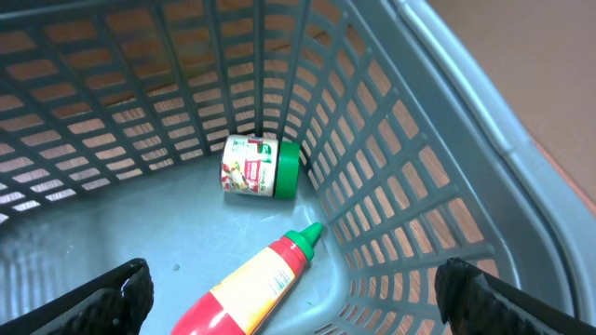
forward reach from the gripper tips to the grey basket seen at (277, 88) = 9.7 inches.
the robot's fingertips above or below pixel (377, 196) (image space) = Below.
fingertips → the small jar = 9.2 inches.
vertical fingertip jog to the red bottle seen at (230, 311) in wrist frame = 6.4 inches down.
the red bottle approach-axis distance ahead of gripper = 4.5 inches.
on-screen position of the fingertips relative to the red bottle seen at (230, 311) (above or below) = Above.
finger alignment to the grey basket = 0.8 inches to the left, then 0.3 inches up.
